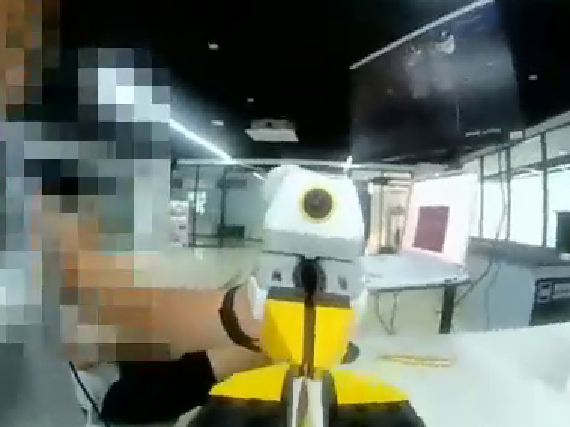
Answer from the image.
<question>I wonder if the spot at column 516, row 155 is further away from the camera than the gold strip near column 418, row 360.</question>
<answer>yes</answer>
<question>What's the difference between how far the spot at column 417, row 93 is and how far the spot at column 333, row 232 is from the camera? Give it in m.</question>
<answer>The depth of the spot at column 417, row 93 exceeds that of the spot at column 333, row 232 by 0.514 meters.</answer>
<question>Taking the spot at column 548, row 406 as the closer one, how much farther is the spot at column 472, row 181? Give it in m.</question>
<answer>Behind the spot at column 548, row 406, at a greater camera distance, sits the spot at column 472, row 181, by 0.377 meters.</answer>
<question>What depth would a depth sensor at the camera report for the spot at column 277, row 319? Give it in m.</question>
<answer>From the viewpoint of this photo, the spot at column 277, row 319 is 0.158 meters away.</answer>
<question>Find the distance between the spot at column 301, row 235 and the camera. Give it in m.</question>
<answer>The camera depth at the spot at column 301, row 235 is 0.225 meters.</answer>
